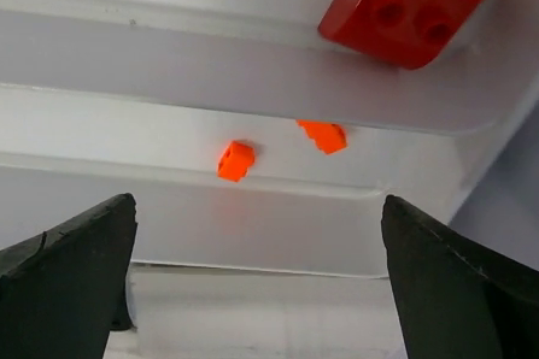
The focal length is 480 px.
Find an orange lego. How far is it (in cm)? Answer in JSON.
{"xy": [238, 159], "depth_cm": 19.5}
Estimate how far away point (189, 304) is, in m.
0.287
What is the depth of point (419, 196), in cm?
19.0
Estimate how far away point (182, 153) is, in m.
0.201
